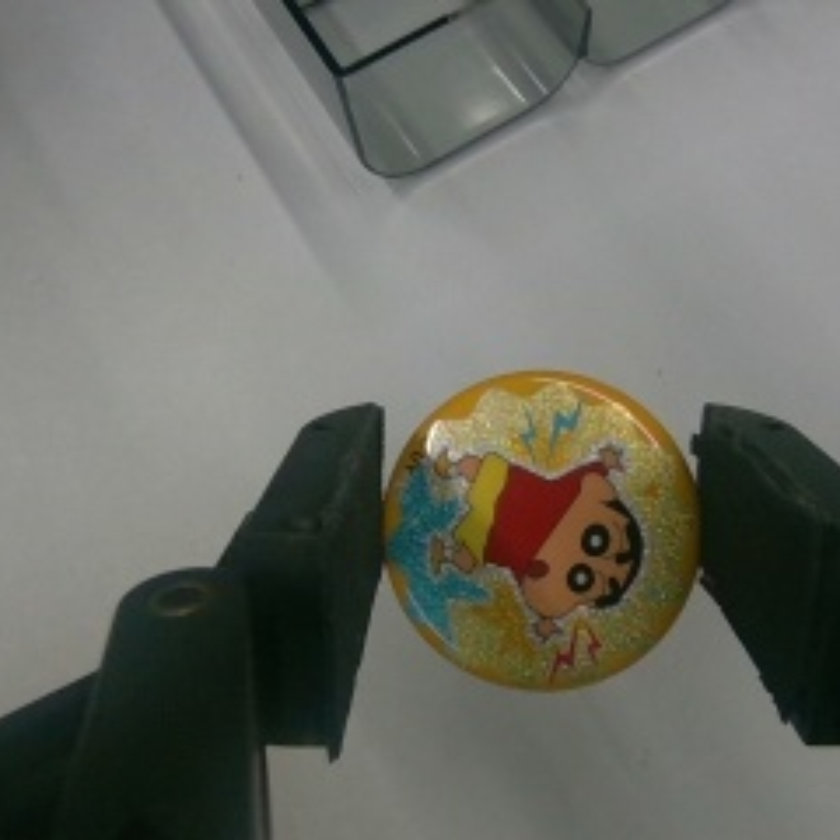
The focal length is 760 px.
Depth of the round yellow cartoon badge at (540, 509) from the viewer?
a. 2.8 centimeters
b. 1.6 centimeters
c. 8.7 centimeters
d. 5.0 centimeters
c
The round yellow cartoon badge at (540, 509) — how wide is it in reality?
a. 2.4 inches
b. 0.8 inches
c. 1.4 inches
c
